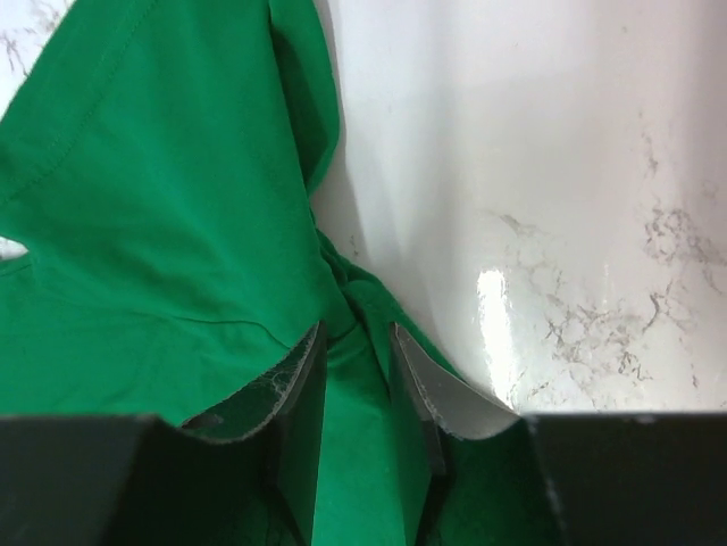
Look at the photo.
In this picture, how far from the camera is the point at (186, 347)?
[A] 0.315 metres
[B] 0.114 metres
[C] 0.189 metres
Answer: [C] 0.189 metres
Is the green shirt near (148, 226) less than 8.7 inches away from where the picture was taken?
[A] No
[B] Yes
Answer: [B] Yes
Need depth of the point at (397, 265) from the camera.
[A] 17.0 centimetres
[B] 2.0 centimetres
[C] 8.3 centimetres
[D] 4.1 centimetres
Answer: [A] 17.0 centimetres
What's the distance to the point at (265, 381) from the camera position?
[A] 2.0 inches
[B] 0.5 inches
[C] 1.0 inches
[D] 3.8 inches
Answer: [D] 3.8 inches
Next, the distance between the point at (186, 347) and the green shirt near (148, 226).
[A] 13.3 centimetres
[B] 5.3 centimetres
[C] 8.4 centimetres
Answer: [B] 5.3 centimetres
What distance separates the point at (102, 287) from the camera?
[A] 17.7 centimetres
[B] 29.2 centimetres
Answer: [A] 17.7 centimetres
